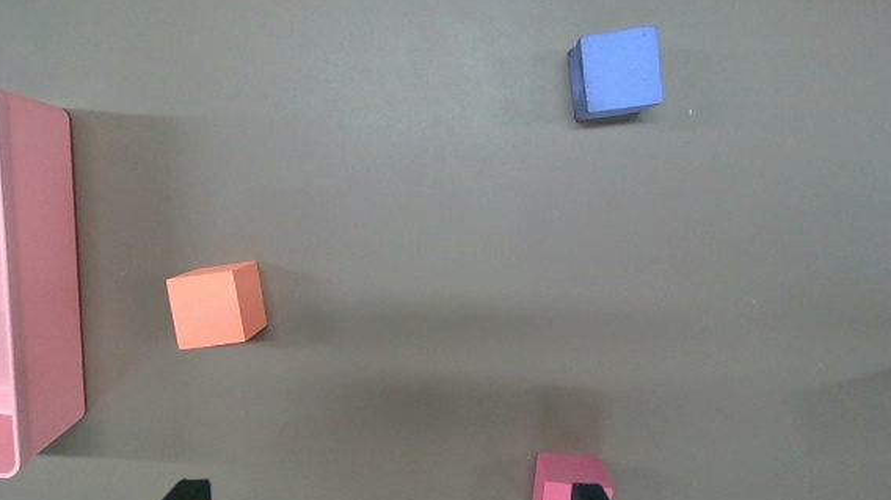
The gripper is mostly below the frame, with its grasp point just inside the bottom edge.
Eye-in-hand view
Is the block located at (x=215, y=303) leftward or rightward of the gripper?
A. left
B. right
A.
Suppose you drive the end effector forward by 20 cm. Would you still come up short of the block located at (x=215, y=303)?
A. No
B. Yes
B.
